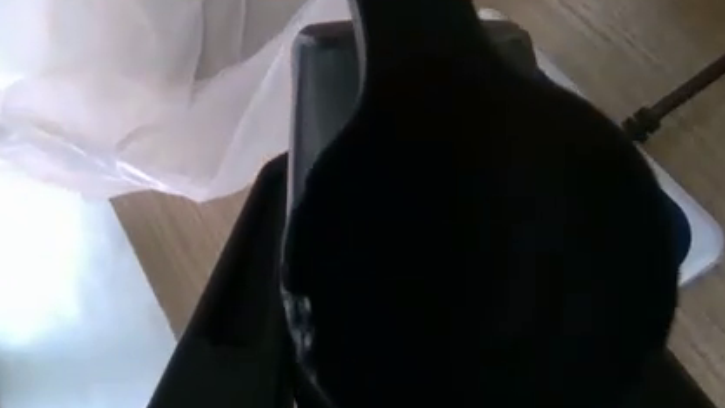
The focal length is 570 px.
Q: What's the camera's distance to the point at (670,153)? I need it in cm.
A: roughly 17.5 centimetres
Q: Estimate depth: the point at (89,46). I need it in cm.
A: roughly 27.4 centimetres
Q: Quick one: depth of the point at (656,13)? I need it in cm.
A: roughly 18.1 centimetres
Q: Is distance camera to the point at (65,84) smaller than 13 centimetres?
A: nope
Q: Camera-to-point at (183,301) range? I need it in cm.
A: roughly 25.4 centimetres
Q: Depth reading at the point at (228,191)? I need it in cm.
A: roughly 23.8 centimetres
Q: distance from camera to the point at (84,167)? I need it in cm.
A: roughly 22.1 centimetres
